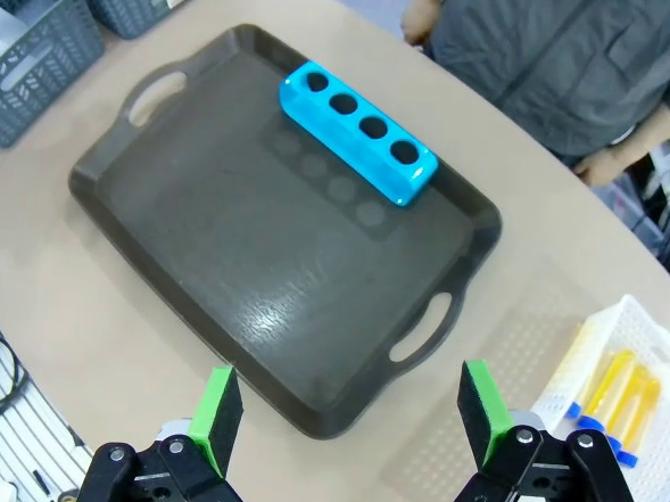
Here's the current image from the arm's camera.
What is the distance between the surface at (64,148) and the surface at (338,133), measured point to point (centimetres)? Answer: I'd say 33.9 centimetres.
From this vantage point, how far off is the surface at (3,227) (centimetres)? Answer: Depth: 39.3 centimetres.
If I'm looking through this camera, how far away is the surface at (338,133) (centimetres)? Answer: Its depth is about 39.0 centimetres.
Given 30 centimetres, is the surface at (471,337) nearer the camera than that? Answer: no
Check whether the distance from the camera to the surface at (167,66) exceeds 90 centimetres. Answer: no
